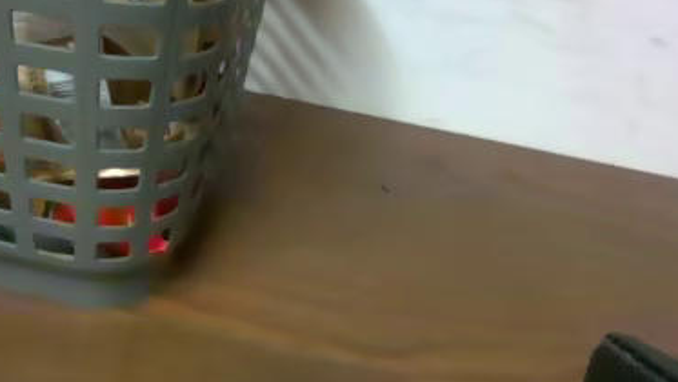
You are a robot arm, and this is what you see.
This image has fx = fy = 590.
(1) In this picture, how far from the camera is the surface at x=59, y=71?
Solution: Close to 225 millimeters.
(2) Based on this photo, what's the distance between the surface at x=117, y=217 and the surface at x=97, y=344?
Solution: The distance is about 70 millimeters.
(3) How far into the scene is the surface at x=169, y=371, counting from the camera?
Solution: It's roughly 298 millimeters from the lens.
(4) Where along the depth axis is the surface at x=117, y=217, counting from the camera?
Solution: About 288 millimeters from the camera.
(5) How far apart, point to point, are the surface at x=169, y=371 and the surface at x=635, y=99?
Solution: Straight line: 520 millimeters.
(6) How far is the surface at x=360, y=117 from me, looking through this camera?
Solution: It's roughly 624 millimeters from the lens.
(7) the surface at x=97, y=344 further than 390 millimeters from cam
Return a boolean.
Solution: false
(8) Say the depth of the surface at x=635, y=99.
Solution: It's about 611 millimeters away.
